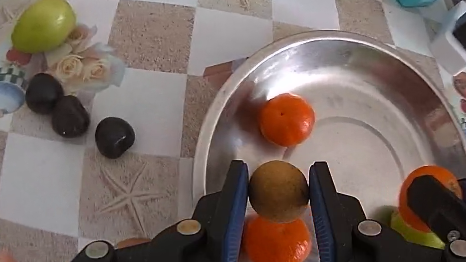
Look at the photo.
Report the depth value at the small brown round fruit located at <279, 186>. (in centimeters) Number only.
11.5

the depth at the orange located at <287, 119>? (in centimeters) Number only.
19.8

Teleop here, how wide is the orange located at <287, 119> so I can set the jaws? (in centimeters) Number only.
3.6

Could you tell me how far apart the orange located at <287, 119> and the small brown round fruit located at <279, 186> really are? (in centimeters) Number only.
8.6

